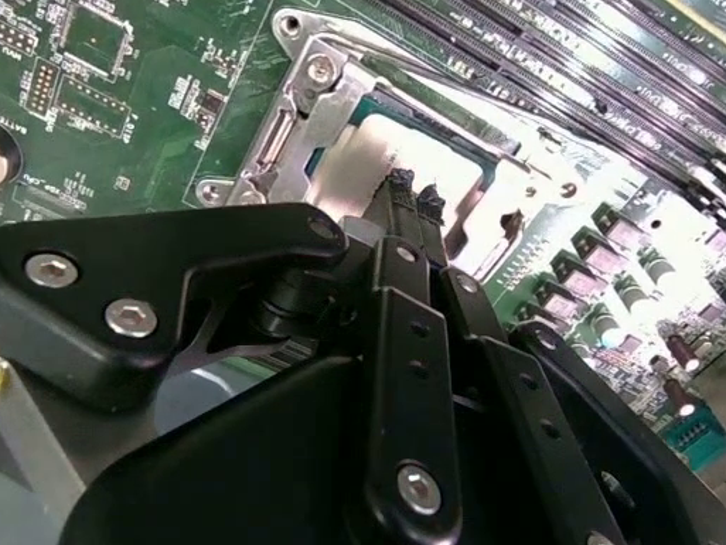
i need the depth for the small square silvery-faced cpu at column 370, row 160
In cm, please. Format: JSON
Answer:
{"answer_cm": 15.9}
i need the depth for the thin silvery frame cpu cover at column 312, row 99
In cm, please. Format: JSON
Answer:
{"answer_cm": 15.4}
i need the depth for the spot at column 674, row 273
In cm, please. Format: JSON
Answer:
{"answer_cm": 17.6}
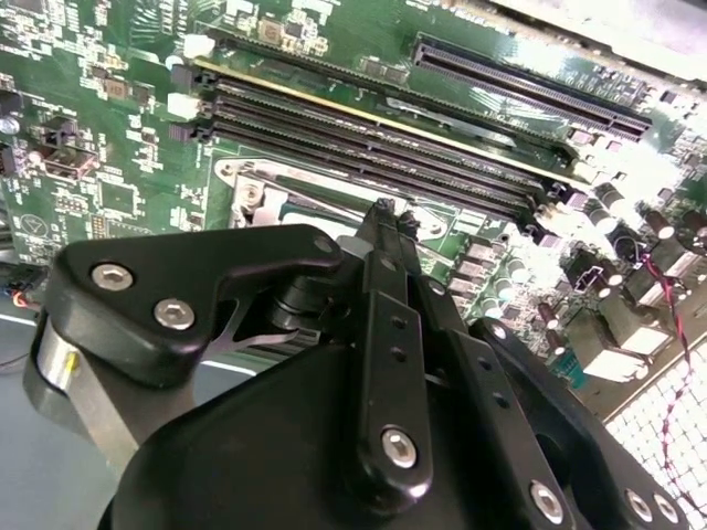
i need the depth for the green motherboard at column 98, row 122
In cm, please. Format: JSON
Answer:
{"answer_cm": 17.3}
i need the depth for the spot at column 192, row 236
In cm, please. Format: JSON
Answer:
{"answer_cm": 9.0}
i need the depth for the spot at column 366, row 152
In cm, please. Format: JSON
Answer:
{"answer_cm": 17.2}
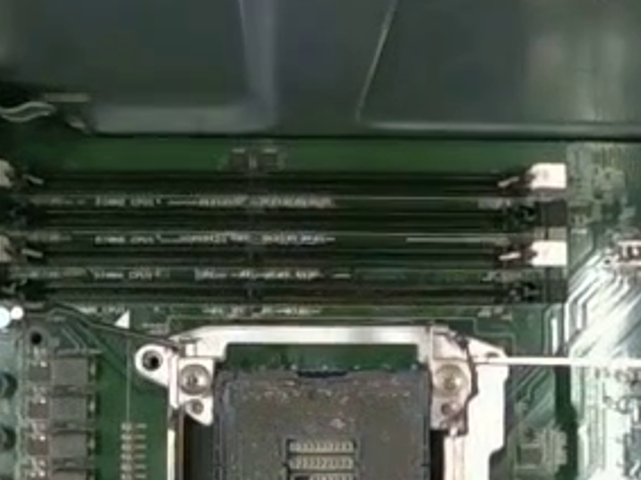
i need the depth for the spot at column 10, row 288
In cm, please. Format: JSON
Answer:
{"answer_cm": 23.5}
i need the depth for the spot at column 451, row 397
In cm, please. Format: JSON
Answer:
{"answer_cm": 24.3}
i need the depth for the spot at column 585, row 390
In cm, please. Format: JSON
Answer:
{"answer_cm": 25.2}
